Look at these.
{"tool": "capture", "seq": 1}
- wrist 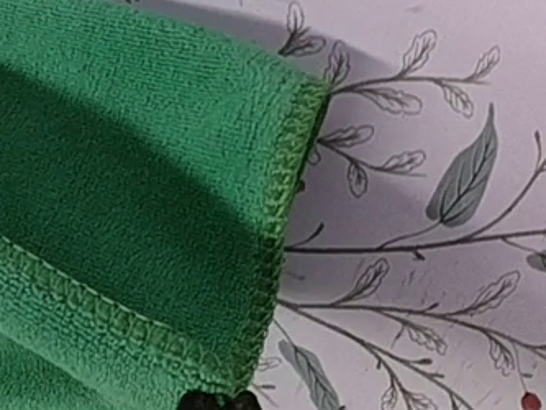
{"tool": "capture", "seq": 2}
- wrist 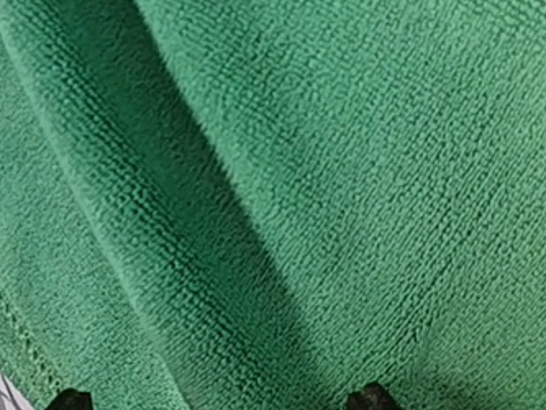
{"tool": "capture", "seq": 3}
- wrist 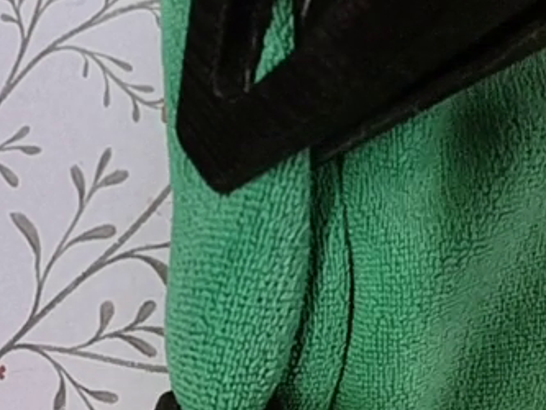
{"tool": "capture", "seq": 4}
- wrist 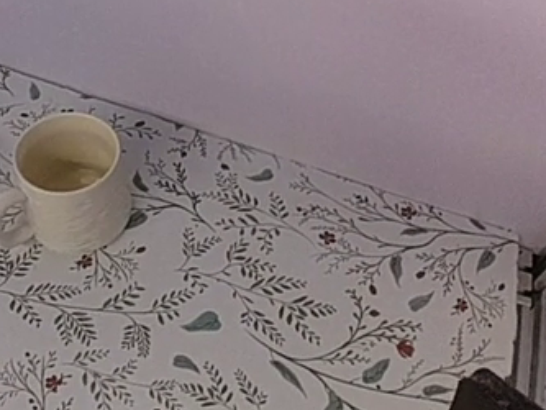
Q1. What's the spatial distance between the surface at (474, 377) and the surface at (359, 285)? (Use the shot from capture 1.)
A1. About 4.5 cm.

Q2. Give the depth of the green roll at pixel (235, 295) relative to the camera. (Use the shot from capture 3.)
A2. I'd say 8.4 cm.

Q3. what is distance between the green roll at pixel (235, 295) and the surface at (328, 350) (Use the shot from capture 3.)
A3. It comes to 2.6 cm.

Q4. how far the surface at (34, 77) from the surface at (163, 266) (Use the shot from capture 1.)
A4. Approximately 7.0 cm.

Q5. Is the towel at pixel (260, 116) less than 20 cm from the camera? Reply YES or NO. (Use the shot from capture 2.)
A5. YES

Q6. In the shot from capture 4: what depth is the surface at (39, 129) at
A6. That's 44.2 cm.

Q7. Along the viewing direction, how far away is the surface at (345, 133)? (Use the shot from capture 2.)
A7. The camera is 9.5 cm from the surface at (345, 133).

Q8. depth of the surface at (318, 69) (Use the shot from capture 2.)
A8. Depth: 9.5 cm.

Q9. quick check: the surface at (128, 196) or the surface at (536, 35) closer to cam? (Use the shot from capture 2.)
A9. the surface at (536, 35)

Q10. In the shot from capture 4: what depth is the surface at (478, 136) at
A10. It's about 48.5 cm away.

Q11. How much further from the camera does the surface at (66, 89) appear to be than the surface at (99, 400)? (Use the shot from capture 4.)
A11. The surface at (66, 89) is farther by 18.4 cm.

